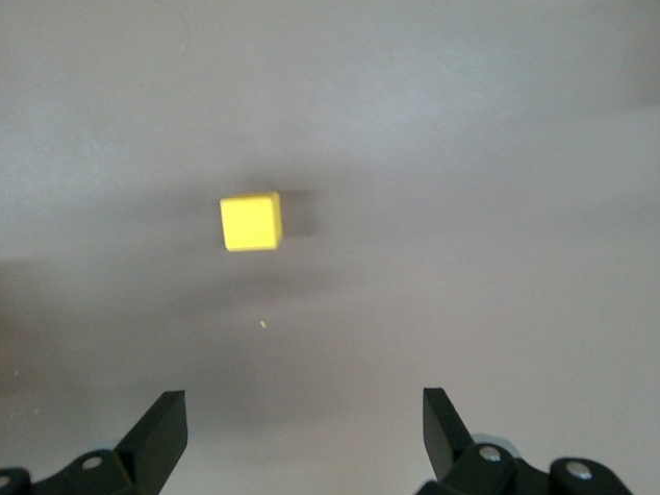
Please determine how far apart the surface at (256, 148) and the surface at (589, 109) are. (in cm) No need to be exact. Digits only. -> 34
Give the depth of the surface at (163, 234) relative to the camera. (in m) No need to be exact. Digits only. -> 0.44
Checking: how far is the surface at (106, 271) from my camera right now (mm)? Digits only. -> 457
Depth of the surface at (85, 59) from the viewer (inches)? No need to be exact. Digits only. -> 16
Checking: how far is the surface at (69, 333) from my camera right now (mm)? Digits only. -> 478
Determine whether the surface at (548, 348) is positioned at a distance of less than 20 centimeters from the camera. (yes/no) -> no
